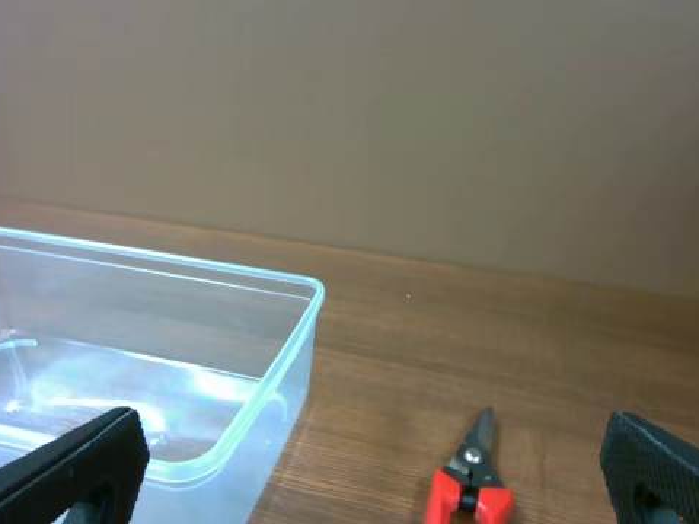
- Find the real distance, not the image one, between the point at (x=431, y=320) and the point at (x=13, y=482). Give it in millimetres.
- Approximately 448 mm
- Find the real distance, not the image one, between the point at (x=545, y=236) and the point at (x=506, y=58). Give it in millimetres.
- Approximately 212 mm
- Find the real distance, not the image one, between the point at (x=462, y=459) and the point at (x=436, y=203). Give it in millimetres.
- Approximately 346 mm
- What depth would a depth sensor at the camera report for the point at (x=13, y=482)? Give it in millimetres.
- Approximately 66 mm
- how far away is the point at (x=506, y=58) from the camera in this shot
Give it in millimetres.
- Approximately 499 mm
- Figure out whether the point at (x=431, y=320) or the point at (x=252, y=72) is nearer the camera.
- The point at (x=431, y=320)
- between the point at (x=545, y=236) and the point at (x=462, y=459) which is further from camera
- The point at (x=545, y=236)
